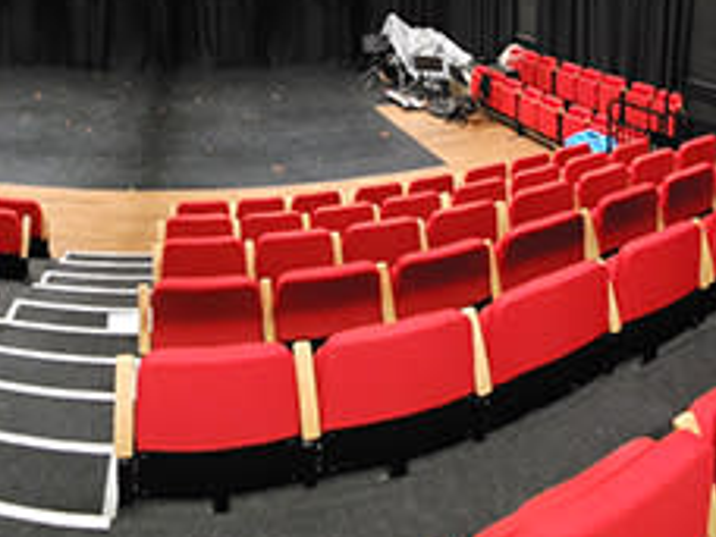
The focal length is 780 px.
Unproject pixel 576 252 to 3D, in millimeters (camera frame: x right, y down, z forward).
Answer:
(1239, -120, 5144)

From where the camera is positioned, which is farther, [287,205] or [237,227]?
[287,205]

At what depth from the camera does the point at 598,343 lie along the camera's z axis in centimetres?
388

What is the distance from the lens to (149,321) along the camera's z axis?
3.92 meters

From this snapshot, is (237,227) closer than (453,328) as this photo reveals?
No

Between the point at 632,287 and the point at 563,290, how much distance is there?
58cm

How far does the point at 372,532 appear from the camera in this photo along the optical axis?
2807mm

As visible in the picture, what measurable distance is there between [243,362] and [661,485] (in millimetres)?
1294

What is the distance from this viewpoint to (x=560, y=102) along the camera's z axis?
12585 millimetres

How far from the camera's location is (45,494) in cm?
290

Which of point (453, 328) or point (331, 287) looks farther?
point (331, 287)

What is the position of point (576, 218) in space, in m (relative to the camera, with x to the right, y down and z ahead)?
(1.22, -0.32, 5.02)

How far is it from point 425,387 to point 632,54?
11.1 metres

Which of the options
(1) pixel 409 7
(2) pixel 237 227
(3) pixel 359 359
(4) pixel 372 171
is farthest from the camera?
(1) pixel 409 7

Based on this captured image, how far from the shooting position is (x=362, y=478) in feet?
10.3

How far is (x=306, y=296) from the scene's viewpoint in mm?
3999

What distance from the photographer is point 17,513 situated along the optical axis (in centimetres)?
271

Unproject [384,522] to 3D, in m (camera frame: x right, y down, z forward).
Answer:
(0.05, 0.86, 2.86)

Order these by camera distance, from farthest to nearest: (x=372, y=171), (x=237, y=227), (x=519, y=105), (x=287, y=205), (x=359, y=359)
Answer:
(x=519, y=105), (x=372, y=171), (x=287, y=205), (x=237, y=227), (x=359, y=359)

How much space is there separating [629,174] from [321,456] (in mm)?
4525

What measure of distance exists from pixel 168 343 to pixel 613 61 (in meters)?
11.3

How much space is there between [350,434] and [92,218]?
6.34 m

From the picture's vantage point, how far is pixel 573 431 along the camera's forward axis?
3525mm
